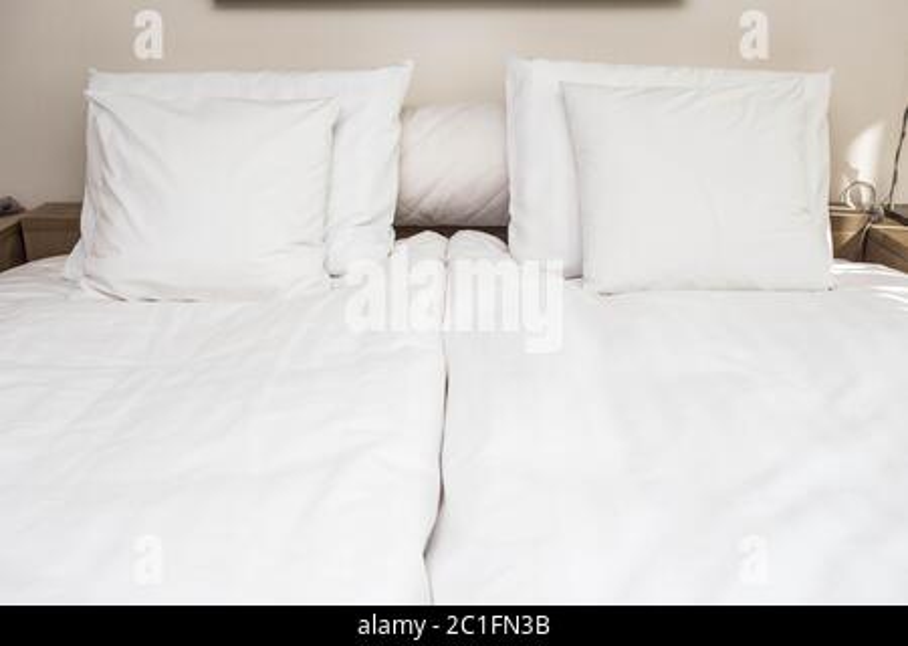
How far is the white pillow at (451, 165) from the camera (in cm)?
165.2
